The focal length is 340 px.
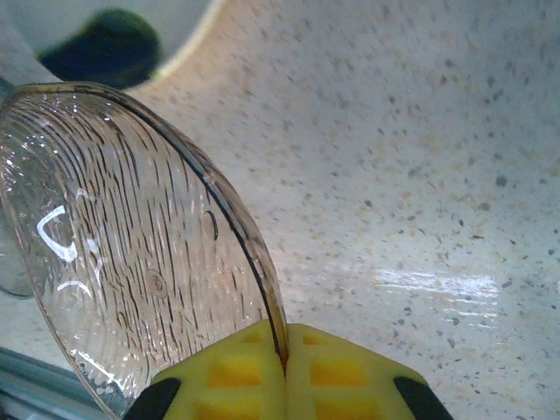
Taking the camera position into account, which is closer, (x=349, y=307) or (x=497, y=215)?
(x=497, y=215)

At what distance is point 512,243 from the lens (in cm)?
12.0

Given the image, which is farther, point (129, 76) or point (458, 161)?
point (129, 76)

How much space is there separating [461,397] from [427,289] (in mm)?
50

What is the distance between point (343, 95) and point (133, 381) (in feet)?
0.504

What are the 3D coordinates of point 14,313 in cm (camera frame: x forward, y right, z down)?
(28.9, -22.7, 8.5)

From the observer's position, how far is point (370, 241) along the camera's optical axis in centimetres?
14.2

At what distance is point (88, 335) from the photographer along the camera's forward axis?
6.24 inches

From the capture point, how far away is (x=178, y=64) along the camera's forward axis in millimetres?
159

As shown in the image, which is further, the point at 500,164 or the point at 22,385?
the point at 22,385

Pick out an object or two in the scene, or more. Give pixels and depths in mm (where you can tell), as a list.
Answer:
- speckled beige worktop [420,175]: 127 mm
- clear ribbed plate [131,236]

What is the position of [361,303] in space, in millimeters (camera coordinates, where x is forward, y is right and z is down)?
(150, 35, 39)

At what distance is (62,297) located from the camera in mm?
158

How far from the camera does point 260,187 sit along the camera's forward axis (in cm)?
15.7

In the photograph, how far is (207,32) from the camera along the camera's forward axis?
5.85 inches

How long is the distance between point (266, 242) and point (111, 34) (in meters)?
0.126

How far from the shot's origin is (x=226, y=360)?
0.071 m

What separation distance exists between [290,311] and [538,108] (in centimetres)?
12.7
